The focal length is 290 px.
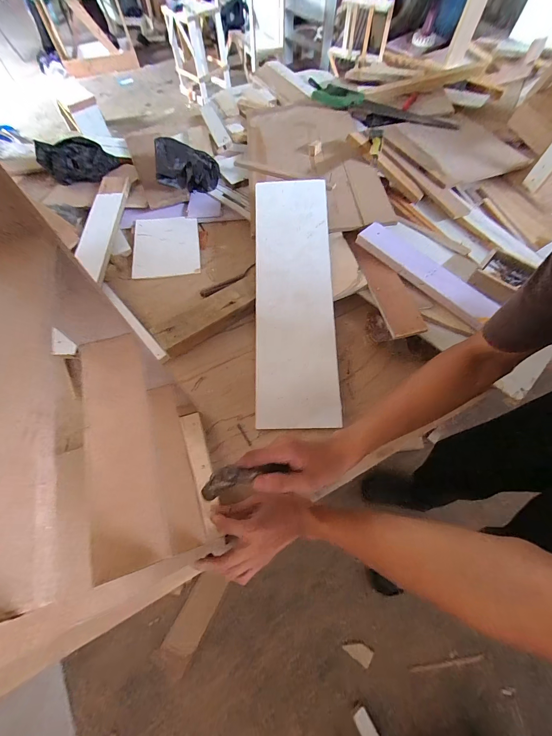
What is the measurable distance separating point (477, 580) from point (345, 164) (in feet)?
2.654

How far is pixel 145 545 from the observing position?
0.645ft

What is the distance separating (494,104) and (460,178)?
0.576 m

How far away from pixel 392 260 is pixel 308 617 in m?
1.124

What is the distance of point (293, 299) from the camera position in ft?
1.824

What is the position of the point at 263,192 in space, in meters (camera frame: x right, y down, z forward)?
(-0.026, -0.365, 0.600)

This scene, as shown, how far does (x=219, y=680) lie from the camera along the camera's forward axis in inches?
36.14

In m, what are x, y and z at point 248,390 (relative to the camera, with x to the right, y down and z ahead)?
(-0.051, 0.042, 0.535)

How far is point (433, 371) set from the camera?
1.254 feet

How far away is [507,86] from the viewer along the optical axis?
3.417ft

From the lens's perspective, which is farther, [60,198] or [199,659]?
[199,659]

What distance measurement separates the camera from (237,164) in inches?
28.07

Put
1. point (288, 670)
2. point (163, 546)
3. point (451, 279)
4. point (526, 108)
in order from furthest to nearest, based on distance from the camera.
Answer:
point (288, 670)
point (526, 108)
point (451, 279)
point (163, 546)

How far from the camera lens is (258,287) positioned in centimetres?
55.5

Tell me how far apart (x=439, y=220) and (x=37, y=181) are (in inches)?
41.96

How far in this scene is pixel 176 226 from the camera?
2.278 ft

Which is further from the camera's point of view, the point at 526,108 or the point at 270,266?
the point at 526,108

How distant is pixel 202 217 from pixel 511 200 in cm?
81.3

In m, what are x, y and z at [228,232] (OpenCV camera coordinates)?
(-0.115, -0.331, 0.702)

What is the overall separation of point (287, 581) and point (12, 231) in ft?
3.990

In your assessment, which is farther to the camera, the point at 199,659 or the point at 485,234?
the point at 199,659

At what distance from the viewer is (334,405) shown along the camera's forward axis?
0.501 meters

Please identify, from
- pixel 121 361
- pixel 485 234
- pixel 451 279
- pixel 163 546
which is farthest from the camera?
pixel 485 234
